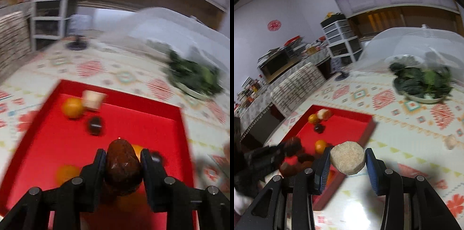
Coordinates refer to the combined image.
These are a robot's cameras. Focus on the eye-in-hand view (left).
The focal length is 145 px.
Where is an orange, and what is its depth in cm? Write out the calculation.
Location: (72, 107)
Edge pixels: (68, 97), (77, 118)
Size in pixels = √((77 - 68)² + (118 - 97)²) = 23 px
Real size ≈ 3.5 cm
Distance from the camera = focal length · real size / size in pixels = 145 · 3.5 / 23 = 22.1 cm
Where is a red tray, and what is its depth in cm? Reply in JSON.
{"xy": [148, 118], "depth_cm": 26.8}
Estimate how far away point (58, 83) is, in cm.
23.3
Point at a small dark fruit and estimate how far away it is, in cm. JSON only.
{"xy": [95, 125], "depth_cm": 20.4}
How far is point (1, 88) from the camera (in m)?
0.236
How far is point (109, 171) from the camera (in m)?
0.103
